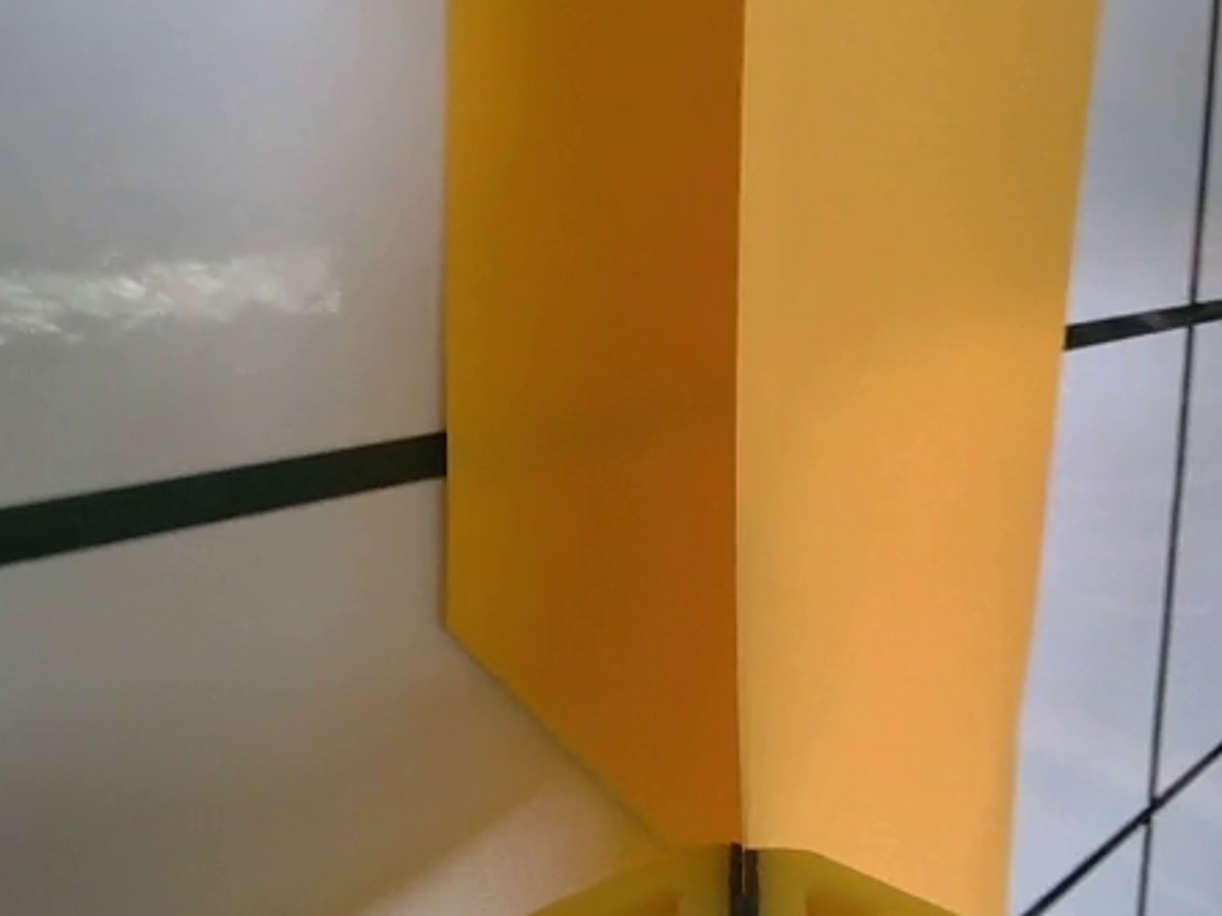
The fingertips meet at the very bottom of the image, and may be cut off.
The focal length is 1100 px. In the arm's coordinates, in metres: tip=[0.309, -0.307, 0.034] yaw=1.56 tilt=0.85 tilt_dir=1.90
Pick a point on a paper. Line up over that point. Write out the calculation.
Paper: pixel (914, 390)
Spot straight below the gripper: (571, 812)
Error right in the image ≈ 0.053 m
Error up in the image ≈ 0.039 m
Image right, in the arm's axes = (cos(yaw), sin(yaw)) = (cos(1.56), sin(1.56)) = (0.011, 1.000)
Image up, in the arm's axes = (-sin(yaw), cos(yaw)) = (-1.000, 0.011)
Move = error right * image right + error up * image up = 0.053 * (0.011, 1.000) + 0.039 * (-1.000, 0.011) = (-0.038, 0.053) m
Target = tip + move = (0.309, -0.307) + (-0.038, 0.053) = (0.271, -0.254) m
Length of the move = sqrt((-0.038)^2 + 0.053^2) = 0.065 m
Lined up before moving (within 0.02 m)? 0.065 >= 0.02, so no
